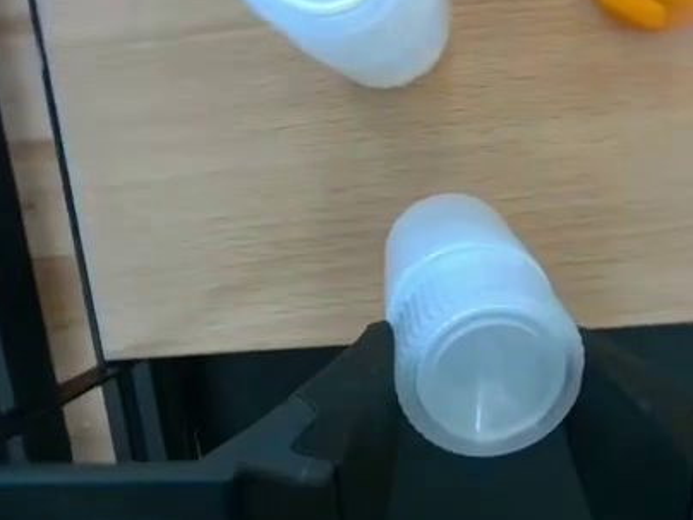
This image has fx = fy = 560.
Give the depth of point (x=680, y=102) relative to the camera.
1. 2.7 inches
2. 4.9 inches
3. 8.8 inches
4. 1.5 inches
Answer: 2
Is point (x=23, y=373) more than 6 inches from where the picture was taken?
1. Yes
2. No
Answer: 1
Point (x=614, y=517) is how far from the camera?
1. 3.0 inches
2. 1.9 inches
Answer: 1
